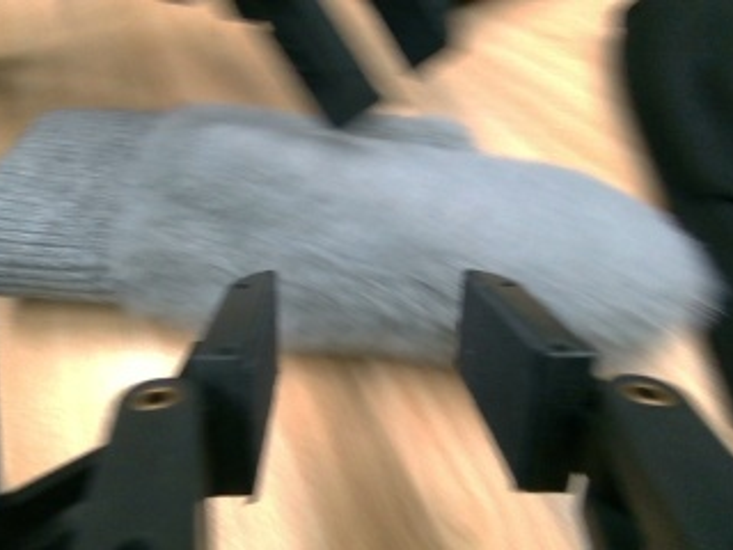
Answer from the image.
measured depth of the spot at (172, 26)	25 centimetres
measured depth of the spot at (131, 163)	18 centimetres
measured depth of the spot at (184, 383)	7 centimetres
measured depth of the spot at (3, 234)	16 centimetres
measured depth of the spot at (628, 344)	12 centimetres
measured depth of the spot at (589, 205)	14 centimetres
